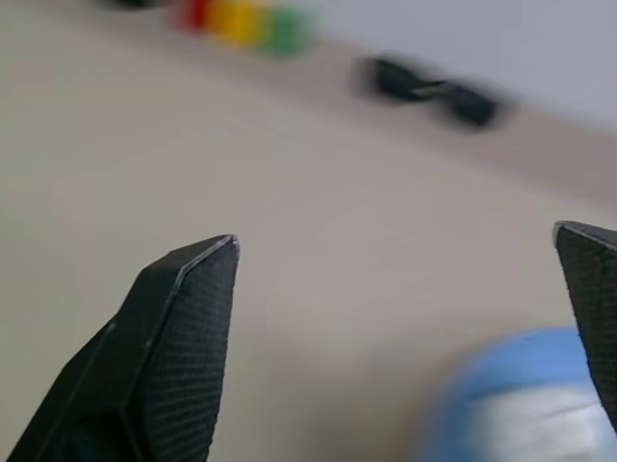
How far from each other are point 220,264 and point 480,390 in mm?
158

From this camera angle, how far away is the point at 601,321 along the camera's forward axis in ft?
0.268

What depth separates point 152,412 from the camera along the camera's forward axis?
64 mm

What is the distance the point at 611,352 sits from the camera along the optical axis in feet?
0.259

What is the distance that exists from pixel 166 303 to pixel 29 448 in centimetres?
2.2

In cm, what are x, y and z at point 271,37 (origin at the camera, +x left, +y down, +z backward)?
(3.7, -20.0, -54.2)

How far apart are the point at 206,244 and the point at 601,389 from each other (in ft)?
0.232

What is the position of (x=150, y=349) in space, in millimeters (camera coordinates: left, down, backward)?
(19, 14, -65)

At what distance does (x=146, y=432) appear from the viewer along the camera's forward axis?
0.062 metres

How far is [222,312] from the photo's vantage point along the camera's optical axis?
93mm

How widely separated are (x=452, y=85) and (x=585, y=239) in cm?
46.9

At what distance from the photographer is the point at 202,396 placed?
80 millimetres

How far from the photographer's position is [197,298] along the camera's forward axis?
0.080 meters

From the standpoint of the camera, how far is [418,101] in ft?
1.719

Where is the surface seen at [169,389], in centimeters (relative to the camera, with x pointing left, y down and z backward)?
(1.8, 2.0, -6.9)

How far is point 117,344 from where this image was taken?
6.6cm
